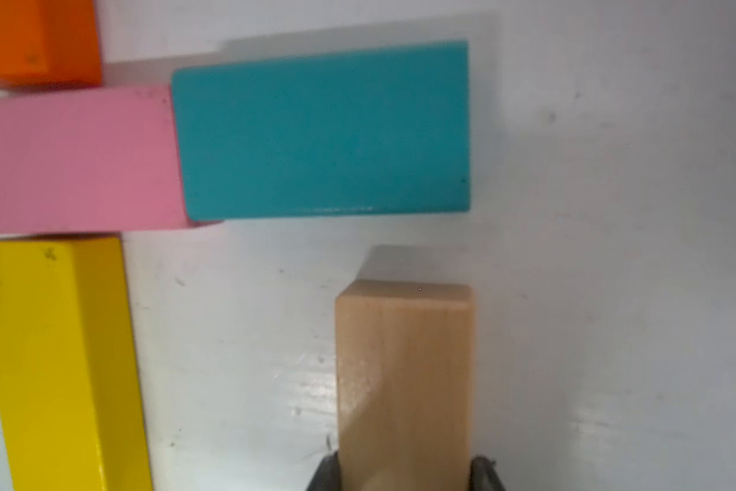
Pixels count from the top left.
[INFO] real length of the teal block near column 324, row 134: 0.06 meters
